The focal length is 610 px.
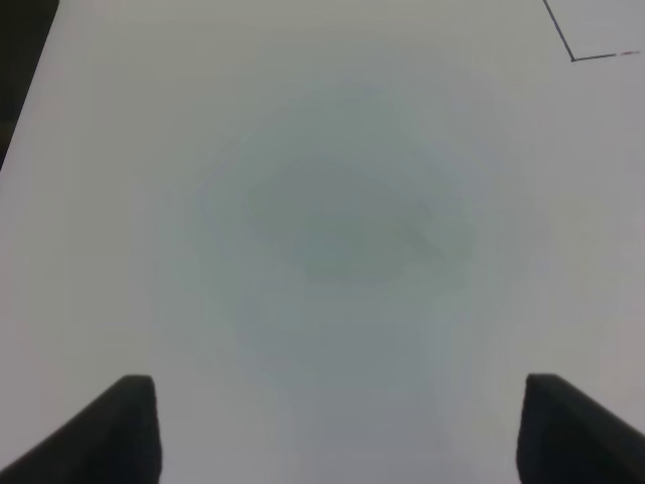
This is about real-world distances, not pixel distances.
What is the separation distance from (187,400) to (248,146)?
0.201 m

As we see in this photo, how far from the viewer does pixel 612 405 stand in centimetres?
33.5

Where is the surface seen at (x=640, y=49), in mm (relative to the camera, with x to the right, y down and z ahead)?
(251, -149, 486)

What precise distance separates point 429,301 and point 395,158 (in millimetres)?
121

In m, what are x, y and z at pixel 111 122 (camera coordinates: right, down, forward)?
(-0.171, -0.095, 0.503)

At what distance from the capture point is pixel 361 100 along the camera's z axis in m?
0.489

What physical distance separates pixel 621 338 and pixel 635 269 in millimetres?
49

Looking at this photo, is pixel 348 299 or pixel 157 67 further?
pixel 157 67

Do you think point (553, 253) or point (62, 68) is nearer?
point (553, 253)

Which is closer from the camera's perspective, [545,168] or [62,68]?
[545,168]

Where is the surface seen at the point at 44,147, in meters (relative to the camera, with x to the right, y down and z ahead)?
(-0.221, -0.073, 0.495)

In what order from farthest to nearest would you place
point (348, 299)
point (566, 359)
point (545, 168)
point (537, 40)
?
1. point (537, 40)
2. point (545, 168)
3. point (348, 299)
4. point (566, 359)

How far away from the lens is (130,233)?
1.432ft

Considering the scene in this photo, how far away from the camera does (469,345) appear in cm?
36.3

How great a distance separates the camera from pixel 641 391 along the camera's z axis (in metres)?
0.337

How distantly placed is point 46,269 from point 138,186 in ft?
0.287

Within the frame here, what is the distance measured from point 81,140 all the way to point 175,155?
8.3 centimetres

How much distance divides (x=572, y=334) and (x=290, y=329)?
6.57 inches

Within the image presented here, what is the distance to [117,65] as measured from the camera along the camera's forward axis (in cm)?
54.4

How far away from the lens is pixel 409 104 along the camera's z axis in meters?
0.480

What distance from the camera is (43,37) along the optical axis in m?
0.560

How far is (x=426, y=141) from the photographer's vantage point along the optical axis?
0.456 meters

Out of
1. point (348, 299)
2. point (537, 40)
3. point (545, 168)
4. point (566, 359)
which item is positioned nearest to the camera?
point (566, 359)
